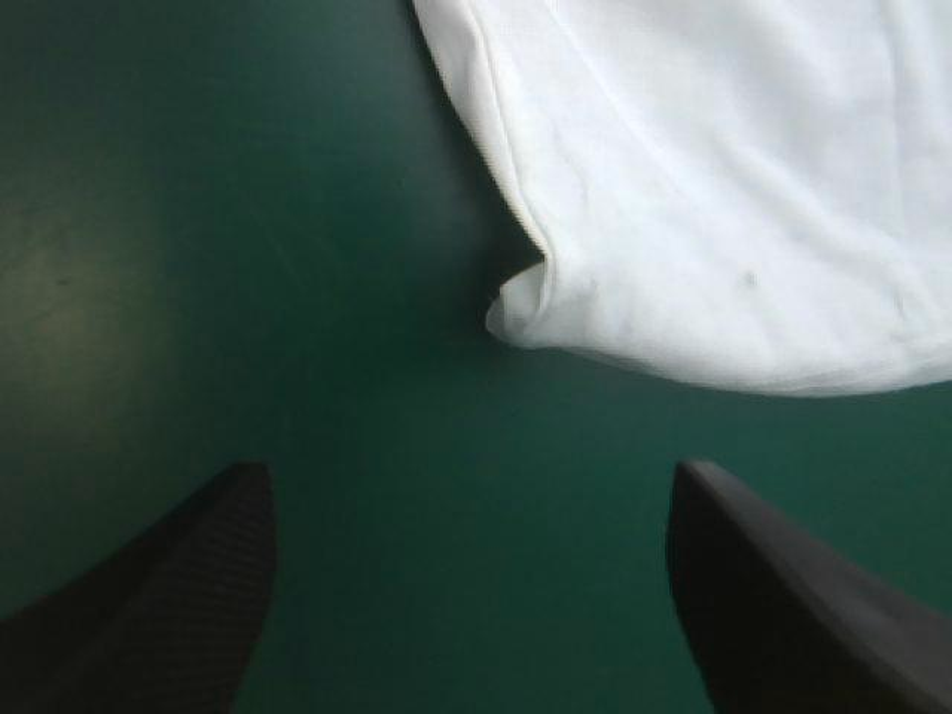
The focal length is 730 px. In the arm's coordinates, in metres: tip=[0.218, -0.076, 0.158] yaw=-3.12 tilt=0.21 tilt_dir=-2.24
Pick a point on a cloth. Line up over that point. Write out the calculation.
Cloth: at (725, 170)
Going straight down, the gripper lands at: (435, 378)
Offset right in the picture ~ 0.081 m
Offset up in the picture ~ 0.052 m
Picture right, in the arm's axes = (cos(yaw), sin(yaw)) = (cos(-3.12), sin(-3.12)) = (-1.000, -0.022)
Picture up, in the arm's axes = (-sin(yaw), cos(yaw)) = (0.022, -1.000)
Move = offset right * picture right + offset up * picture up = 0.081 * (-1.000, -0.022) + 0.052 * (0.022, -1.000) = (-0.080, -0.054) m
Goal = tip + move = (0.218, -0.076) + (-0.080, -0.054) = (0.138, -0.130) m
Length of the move = sqrt((-0.080)**2 + (-0.054)**2) = 0.097 m
Lined up already (within 0.02 m)? 0.097 >= 0.02, so no
